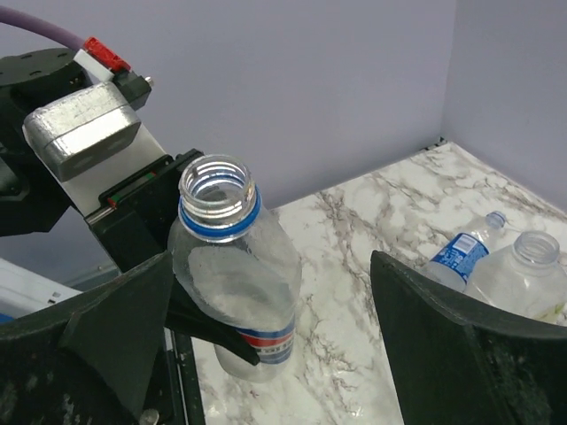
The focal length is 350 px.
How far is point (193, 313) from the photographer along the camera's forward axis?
0.206 meters

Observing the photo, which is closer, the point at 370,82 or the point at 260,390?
the point at 260,390

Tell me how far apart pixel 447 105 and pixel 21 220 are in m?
0.859

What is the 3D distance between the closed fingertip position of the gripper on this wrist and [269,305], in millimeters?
32

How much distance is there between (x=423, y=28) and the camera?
697 millimetres

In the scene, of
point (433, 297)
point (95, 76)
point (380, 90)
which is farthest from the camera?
point (380, 90)

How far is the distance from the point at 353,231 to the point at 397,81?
0.343 m

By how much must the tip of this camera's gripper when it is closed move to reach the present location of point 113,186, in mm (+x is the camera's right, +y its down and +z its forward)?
(-91, -36, 45)

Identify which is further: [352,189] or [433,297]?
[352,189]

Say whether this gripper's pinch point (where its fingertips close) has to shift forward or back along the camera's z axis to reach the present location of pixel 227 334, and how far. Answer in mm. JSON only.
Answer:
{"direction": "forward", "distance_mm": 58}

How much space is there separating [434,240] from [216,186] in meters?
0.608

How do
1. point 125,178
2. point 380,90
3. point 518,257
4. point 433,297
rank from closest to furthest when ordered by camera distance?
point 433,297
point 125,178
point 518,257
point 380,90

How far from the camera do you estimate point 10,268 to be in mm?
428

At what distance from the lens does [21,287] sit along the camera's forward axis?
42.3 cm

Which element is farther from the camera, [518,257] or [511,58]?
[511,58]

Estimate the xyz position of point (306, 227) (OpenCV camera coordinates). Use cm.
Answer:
(4.2, 2.7, 72.9)

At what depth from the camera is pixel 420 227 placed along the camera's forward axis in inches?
26.60

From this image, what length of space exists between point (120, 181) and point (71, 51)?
0.318 ft

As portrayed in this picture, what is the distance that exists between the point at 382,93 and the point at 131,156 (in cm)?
67.0

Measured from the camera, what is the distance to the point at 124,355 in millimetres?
100

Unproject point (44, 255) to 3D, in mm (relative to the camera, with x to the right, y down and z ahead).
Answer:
(-497, 83, 707)

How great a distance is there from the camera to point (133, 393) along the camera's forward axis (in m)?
0.105

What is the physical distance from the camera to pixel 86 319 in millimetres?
83

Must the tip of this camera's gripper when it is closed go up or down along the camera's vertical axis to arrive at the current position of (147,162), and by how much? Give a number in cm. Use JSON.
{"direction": "up", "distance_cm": 5.1}

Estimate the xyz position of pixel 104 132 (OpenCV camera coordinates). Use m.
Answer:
(-0.081, -0.037, 0.154)

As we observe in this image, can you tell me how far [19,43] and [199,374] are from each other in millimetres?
552

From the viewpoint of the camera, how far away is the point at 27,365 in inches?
2.52
